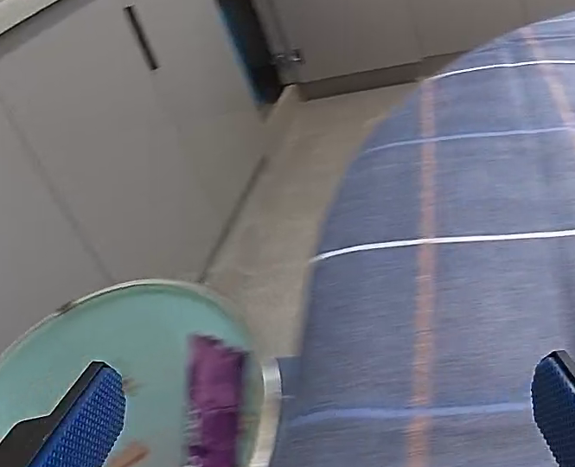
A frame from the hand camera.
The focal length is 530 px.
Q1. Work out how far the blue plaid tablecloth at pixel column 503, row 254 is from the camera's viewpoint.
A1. 22.6 centimetres

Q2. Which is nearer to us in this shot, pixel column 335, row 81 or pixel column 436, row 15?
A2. pixel column 436, row 15

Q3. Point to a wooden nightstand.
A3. This image doesn't seem to have a wooden nightstand in it.

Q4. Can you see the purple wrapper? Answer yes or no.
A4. yes

